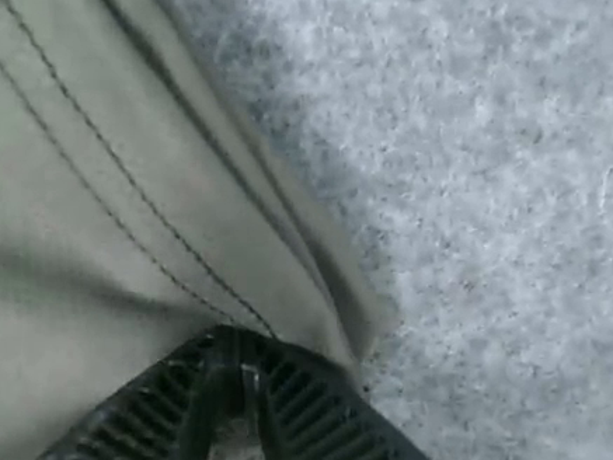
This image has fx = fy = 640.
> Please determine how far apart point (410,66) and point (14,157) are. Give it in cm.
Roughly 7.1 cm in a straight line.
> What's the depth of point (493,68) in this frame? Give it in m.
About 0.117 m from the camera.
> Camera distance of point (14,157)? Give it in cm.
Roughly 11.0 cm from the viewpoint.
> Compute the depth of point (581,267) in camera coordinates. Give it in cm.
That's 12.7 cm.
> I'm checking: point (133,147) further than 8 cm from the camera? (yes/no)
yes
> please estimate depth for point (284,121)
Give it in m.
Approximately 0.116 m.
